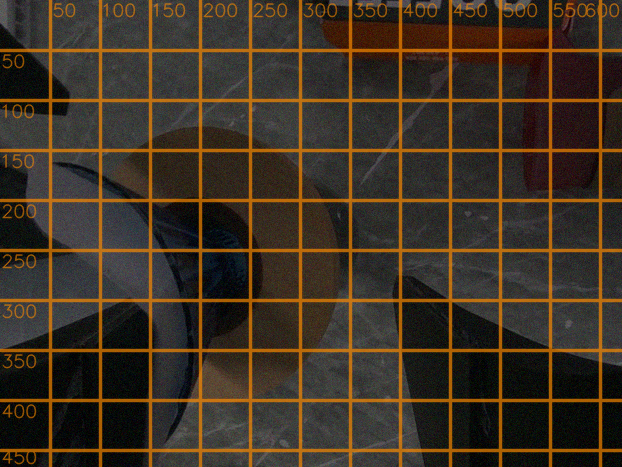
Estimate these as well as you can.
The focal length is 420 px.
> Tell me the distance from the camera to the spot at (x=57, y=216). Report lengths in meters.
0.088
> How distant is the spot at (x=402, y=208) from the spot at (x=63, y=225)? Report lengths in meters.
0.237
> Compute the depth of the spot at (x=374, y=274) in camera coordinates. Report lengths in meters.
0.304
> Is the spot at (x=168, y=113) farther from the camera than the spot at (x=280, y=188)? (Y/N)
Y.
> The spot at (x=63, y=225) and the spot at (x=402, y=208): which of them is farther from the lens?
spot at (x=402, y=208)
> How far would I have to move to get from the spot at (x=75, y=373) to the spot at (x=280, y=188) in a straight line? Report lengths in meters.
0.106
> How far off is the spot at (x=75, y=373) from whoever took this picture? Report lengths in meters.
0.078
